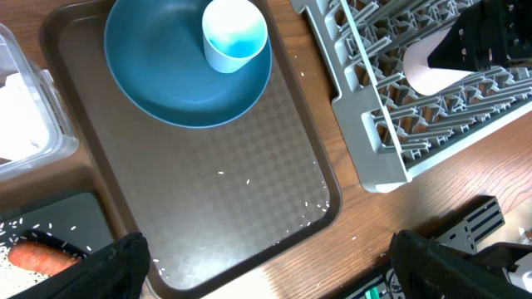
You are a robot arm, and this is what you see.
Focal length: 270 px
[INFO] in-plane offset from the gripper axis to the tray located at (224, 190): Left: 6.1 centimetres; down: 14.8 centimetres.
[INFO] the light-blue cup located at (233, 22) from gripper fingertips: 31.6 centimetres.
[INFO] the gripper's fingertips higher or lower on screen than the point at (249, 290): Higher.
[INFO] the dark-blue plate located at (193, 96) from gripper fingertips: 31.9 centimetres.
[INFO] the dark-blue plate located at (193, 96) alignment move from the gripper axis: Left: 10.4 centimetres; down: 2.7 centimetres.
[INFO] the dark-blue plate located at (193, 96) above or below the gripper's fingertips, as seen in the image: Above.
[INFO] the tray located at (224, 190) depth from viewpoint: 38.3 centimetres.
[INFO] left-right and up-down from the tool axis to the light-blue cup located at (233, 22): Left: 4.3 centimetres; up: 6.8 centimetres.
